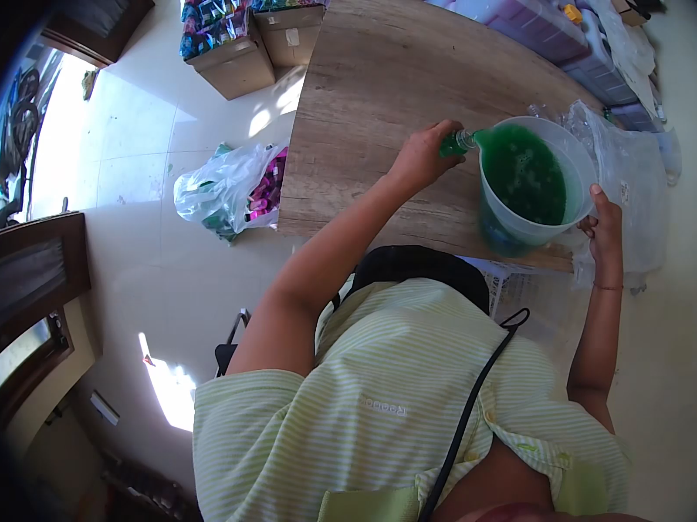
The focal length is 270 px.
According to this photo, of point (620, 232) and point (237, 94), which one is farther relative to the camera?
point (237, 94)

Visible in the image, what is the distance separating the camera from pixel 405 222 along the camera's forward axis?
506 mm

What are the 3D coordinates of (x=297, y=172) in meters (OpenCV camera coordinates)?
(-0.097, -0.163, 0.472)

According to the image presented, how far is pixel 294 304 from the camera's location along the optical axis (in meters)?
0.27

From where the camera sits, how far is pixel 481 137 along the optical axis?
307 mm

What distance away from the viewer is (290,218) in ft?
1.62

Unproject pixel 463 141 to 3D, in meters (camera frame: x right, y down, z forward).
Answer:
(0.160, -0.175, 0.334)

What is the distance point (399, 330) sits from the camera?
208 millimetres

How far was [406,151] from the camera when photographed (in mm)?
336

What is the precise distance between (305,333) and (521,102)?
2.170ft

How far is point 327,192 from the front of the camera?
1.591ft

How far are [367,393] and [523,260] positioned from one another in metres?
0.55

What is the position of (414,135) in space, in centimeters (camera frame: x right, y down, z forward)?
(8.7, -17.6, 33.7)

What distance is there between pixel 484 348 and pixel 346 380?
12.7 cm

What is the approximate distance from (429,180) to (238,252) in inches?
42.84

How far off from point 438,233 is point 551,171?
0.26 meters

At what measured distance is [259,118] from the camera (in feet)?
3.55

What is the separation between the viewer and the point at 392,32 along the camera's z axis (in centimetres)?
40.5

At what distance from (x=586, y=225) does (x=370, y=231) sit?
313mm
